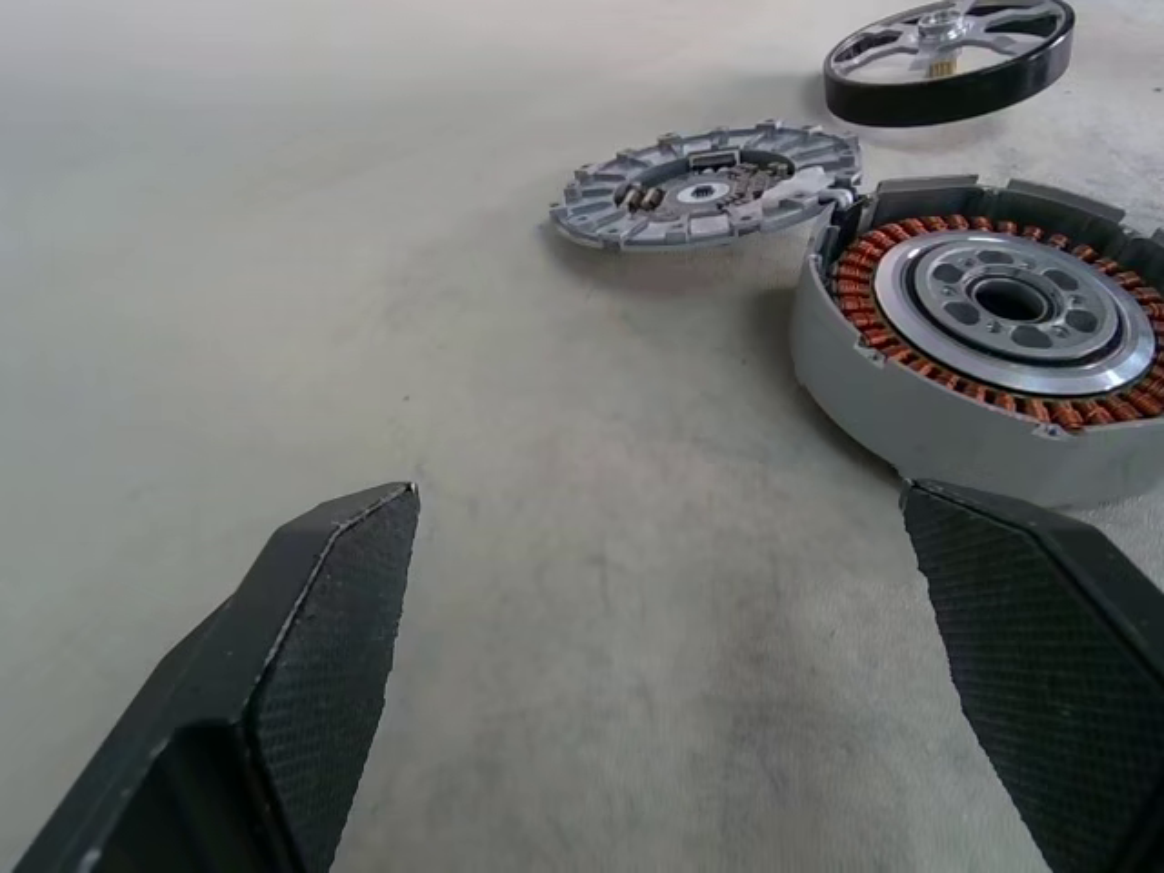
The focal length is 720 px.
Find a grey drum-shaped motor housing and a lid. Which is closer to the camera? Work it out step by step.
Grey drum-shaped motor housing: at (928, 428), depth ≈ 11.8 cm
Lid: at (717, 186), depth ≈ 18.6 cm
Compare the depths: 11.8 < 18.6
Closer to the camera: grey drum-shaped motor housing
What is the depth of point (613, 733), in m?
0.102
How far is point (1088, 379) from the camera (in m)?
0.121
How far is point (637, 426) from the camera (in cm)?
14.3
